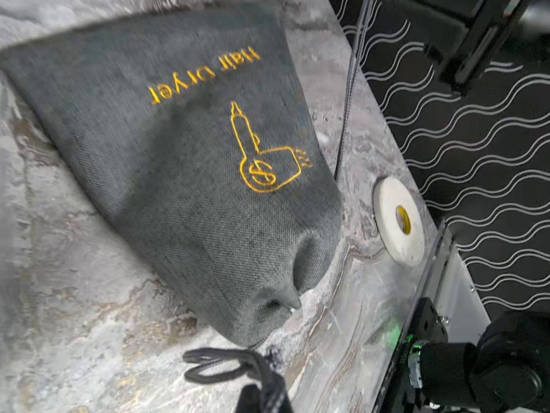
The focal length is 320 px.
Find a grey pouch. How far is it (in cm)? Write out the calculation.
Location: (167, 103)
Edge pixels: (122, 20), (308, 288)
Size in the image = √((308 - 122)² + (288 - 20)²) = 326 px
Real size ≈ 20.8 cm
Distance from the camera = focal length · real size / size in the image = 320 · 20.8 / 326 = 20.4 cm
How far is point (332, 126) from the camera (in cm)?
41.5
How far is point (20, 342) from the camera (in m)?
0.159
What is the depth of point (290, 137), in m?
0.232
